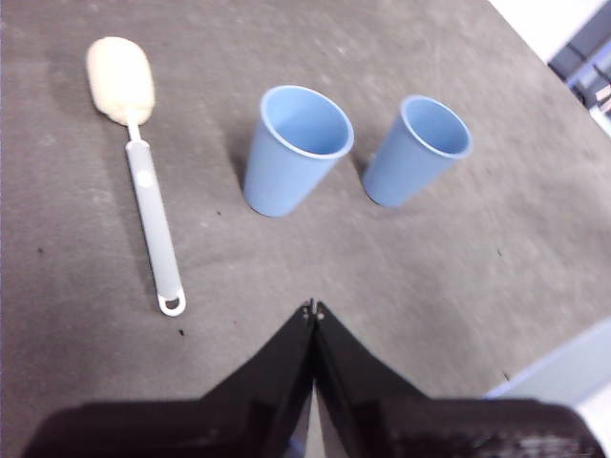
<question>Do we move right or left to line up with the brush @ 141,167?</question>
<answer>Left.</answer>
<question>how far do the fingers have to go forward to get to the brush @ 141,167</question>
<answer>259 millimeters.</answer>
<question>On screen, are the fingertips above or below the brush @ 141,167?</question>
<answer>Below.</answer>
